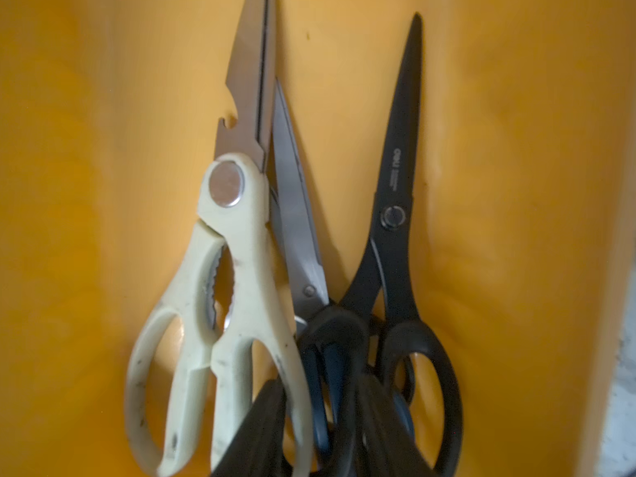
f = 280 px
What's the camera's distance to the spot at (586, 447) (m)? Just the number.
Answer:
0.069
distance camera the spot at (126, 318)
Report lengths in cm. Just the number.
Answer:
12.1
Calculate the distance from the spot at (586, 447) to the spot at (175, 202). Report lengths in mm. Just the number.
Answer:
150
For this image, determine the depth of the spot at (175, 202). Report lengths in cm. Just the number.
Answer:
11.7
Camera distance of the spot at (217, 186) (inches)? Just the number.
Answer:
4.1
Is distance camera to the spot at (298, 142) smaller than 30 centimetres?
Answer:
Yep
